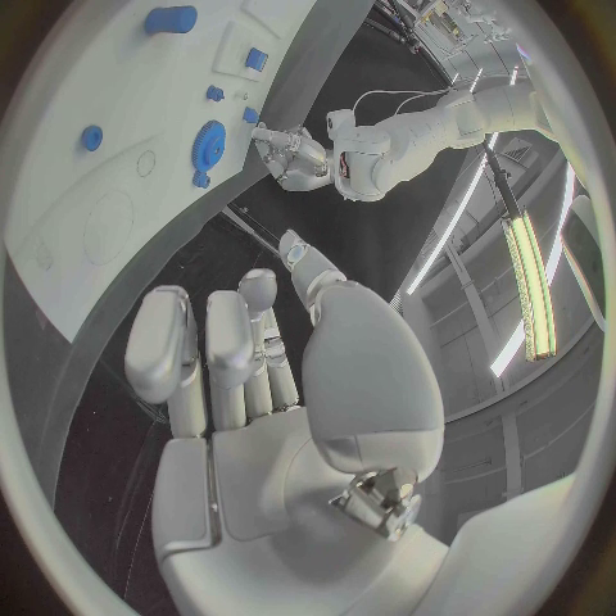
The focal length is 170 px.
Say which is nearer to the lens: point (167, 231) or point (240, 231). Answer in a sentence.
From the camera's viewpoint, the closer of point (167, 231) and point (240, 231) is point (167, 231).
Depth ordering question: point (186, 152) in front of point (439, 166) relative to the camera? Reply YES or NO.
YES
Say how far point (408, 216) is from point (167, 231). Round it. Tell me briefly.
The distance of point (408, 216) from point (167, 231) is about 128 cm.
Which one's nearer, point (408, 216) or point (223, 243)? Answer in a sentence.
Of point (408, 216) and point (223, 243), the camera is closer to point (223, 243).
How far away does point (447, 195) sit from the point where this was shot? Round it. Tell me briefly.
By my estimate, point (447, 195) is 88 cm from the camera.
